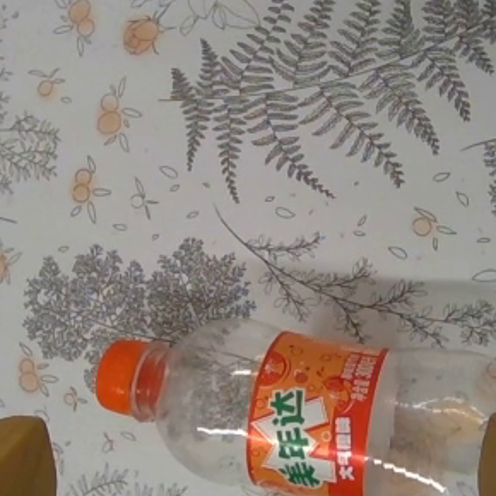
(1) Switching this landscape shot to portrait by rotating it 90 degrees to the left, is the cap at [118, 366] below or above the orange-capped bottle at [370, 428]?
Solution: below
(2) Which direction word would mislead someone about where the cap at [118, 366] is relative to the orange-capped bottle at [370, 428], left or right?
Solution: right
